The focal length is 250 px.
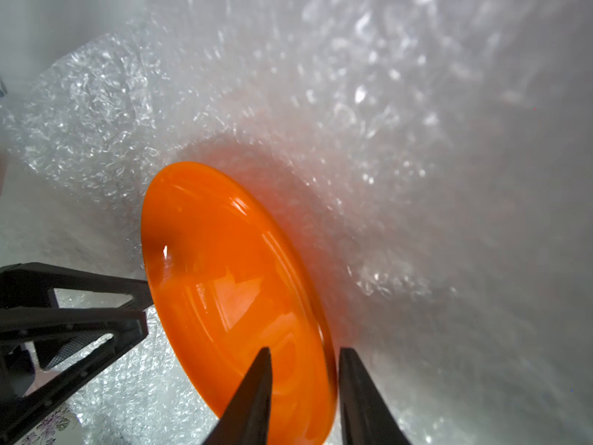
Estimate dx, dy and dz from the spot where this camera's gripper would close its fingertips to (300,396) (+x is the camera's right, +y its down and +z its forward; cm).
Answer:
(-0.1, 2.6, 2.3)

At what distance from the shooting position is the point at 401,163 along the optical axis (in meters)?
0.08

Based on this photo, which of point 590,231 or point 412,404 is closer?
point 590,231

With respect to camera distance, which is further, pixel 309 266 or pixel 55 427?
pixel 55 427

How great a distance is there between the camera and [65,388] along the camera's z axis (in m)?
0.14

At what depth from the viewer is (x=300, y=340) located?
11.1 cm

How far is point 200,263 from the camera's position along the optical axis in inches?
5.77

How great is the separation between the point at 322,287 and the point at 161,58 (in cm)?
13.8

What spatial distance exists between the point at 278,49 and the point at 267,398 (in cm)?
11.5

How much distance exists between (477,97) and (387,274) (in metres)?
0.06

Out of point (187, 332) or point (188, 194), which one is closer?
point (188, 194)

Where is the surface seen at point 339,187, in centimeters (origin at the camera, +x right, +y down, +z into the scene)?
(1.6, -1.2, 9.1)

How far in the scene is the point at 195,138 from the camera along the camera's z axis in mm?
133

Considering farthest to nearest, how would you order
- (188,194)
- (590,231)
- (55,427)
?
(55,427) > (188,194) > (590,231)

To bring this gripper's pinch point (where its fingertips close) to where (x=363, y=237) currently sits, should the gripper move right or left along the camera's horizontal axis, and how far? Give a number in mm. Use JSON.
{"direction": "right", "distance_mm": 22}

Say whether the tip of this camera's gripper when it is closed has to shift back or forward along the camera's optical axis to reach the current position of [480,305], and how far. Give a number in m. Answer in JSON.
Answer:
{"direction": "back", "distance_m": 0.021}

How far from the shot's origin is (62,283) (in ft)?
0.47

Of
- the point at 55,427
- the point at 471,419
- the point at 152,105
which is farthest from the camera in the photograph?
the point at 55,427

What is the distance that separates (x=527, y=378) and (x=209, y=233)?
5.20 inches

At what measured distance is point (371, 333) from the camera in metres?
0.10

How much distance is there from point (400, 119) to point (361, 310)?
0.07m

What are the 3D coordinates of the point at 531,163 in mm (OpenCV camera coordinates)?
(57, -13, 59)

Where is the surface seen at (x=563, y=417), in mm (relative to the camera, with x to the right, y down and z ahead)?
(75, 51, 68)

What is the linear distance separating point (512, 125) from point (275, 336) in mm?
115

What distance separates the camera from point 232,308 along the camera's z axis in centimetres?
14.0

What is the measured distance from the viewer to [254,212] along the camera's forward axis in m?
0.10

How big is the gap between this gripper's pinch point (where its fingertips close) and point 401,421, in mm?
48
